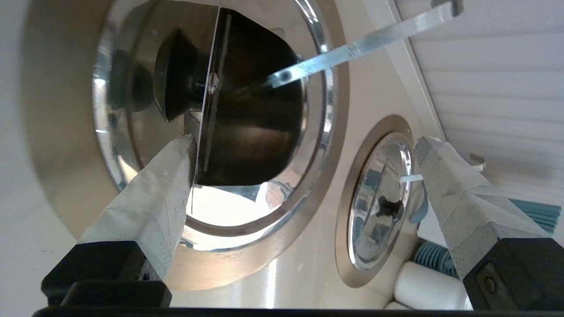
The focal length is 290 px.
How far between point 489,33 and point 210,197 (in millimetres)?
391

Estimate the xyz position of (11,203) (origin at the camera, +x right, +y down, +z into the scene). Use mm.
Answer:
(-134, 21, 140)

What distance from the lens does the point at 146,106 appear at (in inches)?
7.02

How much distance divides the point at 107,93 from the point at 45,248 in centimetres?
9.1

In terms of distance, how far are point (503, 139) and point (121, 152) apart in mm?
703

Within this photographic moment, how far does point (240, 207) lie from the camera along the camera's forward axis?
0.258m

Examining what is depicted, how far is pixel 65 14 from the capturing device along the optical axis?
0.465ft

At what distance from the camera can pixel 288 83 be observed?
27.2 centimetres

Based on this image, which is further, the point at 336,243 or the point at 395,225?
the point at 395,225

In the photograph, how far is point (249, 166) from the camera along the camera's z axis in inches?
10.06

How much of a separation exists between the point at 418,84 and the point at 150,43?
44.3 centimetres

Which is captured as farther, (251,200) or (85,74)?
(251,200)

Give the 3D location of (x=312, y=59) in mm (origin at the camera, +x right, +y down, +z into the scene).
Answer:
(27, -94, 260)

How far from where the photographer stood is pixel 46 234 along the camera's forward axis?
0.153m

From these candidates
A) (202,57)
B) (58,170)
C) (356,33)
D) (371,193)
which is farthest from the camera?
(371,193)

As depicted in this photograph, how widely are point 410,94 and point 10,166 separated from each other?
520 millimetres

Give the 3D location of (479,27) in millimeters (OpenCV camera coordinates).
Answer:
(247, -168, 352)

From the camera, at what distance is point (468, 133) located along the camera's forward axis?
0.626 metres

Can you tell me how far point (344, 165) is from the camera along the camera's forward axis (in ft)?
1.274

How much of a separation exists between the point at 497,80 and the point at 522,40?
0.093m

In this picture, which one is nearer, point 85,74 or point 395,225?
point 85,74

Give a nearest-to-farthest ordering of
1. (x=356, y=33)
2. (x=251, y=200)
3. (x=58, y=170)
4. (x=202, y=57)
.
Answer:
(x=58, y=170), (x=202, y=57), (x=251, y=200), (x=356, y=33)

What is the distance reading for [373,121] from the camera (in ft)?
1.397
